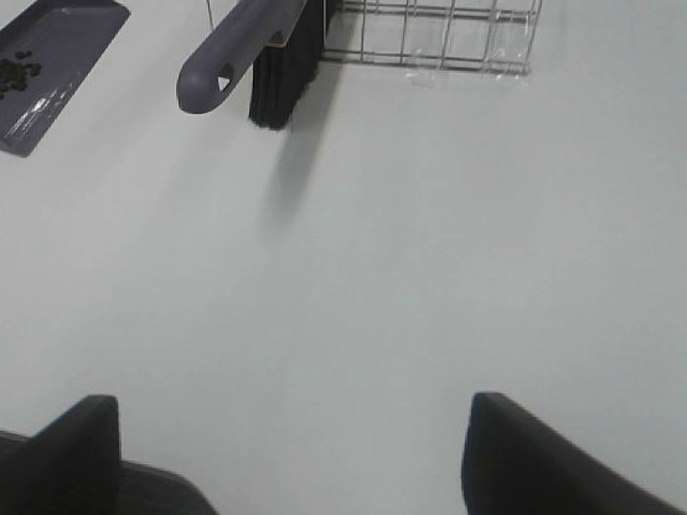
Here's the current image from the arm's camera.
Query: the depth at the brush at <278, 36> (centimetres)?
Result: 47.0 centimetres
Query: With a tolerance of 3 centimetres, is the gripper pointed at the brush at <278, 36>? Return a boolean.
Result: False
